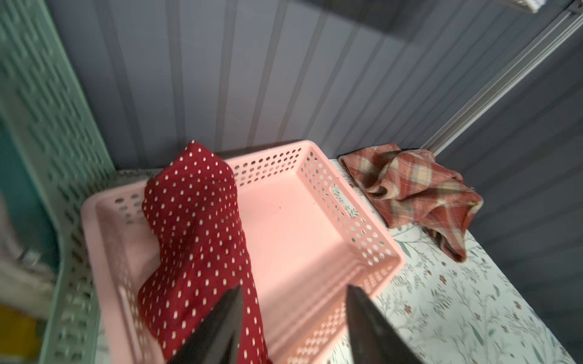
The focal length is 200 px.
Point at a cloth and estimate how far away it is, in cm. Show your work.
Location: (411, 188)
Edges: (343, 155), (471, 220)
Size in pixels = sqrt((471 - 343)**2 + (220 - 155)**2) = 144 px
Physical size ~ 34.3 cm
Depth = focal length * physical size / size in pixels = 200 * 34.3 / 144 = 47.6 cm
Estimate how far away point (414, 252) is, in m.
0.435
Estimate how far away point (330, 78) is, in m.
0.335
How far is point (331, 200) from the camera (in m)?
0.390
